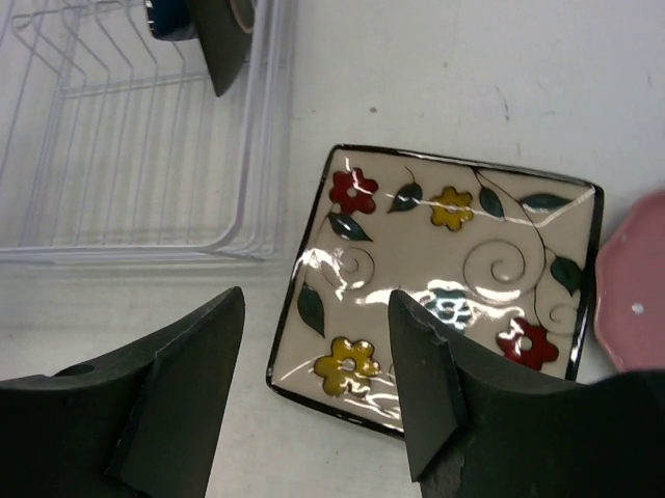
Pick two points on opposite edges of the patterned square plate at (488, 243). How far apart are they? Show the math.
Real size: about 21.3 cm
Edges: (294, 269), (584, 327)
Size in pixels = sqrt((584 - 294)^2 + (327 - 269)^2) = 296 px
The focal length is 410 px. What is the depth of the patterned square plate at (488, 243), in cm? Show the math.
Depth = focal length * real size / size in pixels = 410 * 21.3 / 296 = 29.5 cm
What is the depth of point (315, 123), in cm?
37.4
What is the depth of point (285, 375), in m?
0.318
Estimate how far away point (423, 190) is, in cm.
32.5
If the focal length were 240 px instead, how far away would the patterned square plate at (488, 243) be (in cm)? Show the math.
Depth = focal length * real size / size in pixels = 240 * 21.3 / 296 = 17.3 cm
